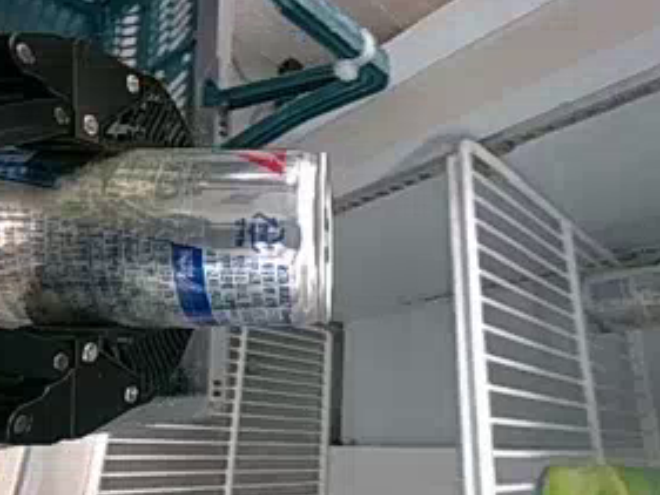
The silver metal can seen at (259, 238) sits 13.6 cm from the camera.
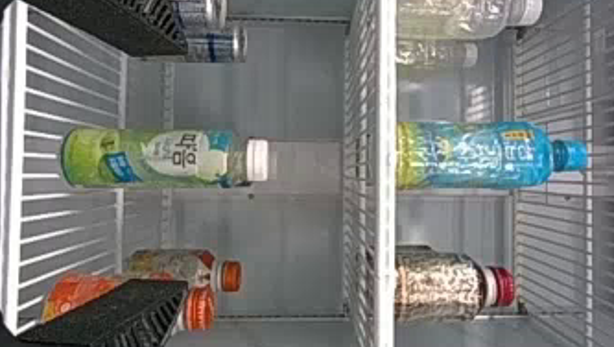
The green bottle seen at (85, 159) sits 36.3 cm from the camera.
